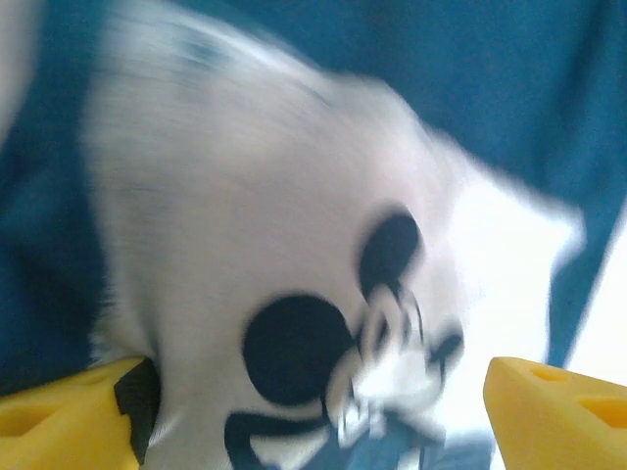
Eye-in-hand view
- the point at (252, 310) observed depth: 100mm
- nearest to cam (the point at (339, 21)|the point at (31, 98)): the point at (31, 98)
- depth of the point at (61, 193): 80mm
- measured depth of the point at (115, 297): 87mm
